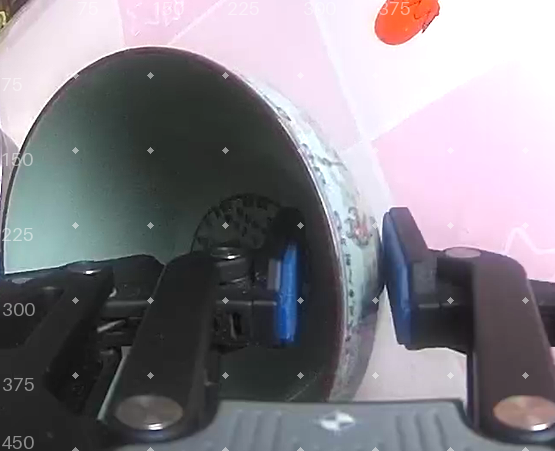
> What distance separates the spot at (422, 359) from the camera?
That's 175 mm.
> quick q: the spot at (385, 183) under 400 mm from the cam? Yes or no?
Yes.
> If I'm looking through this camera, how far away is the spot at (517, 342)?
Somewhere near 73 mm.
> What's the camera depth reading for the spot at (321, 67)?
220 mm from the camera.
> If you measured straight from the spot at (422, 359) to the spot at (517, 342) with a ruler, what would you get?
roughly 105 mm
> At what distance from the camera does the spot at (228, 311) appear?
Maybe 102 mm.
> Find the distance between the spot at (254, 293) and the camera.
Close to 105 mm.
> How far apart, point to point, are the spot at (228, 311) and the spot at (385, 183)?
104 mm
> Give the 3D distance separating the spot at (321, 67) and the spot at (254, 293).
The distance is about 134 mm.
